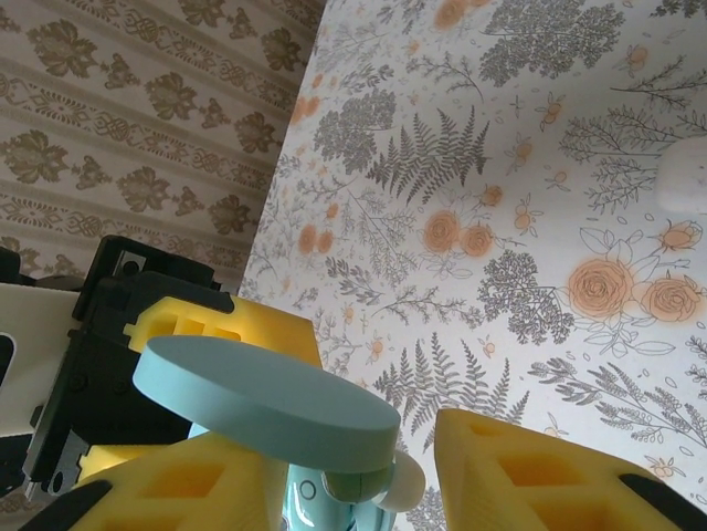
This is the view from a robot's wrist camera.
Going straight from the earbud at <365, 485> to the lid at <265, 404> covers 32 mm.
Between the lid at <265, 404> and the surface at <234, 34>, the object deeper in the scene is the surface at <234, 34>.
The distance from the camera to the earbud at <365, 485> is 88 mm.
Depth comparison of the surface at <326, 505> and the surface at <579, 91>: the farther is the surface at <579, 91>.
Comparing the surface at <392, 251> and the surface at <87, 418>, the smaller distance from the camera belongs to the surface at <87, 418>.
The estimated depth of the surface at <363, 420> from the camera is 79 mm.
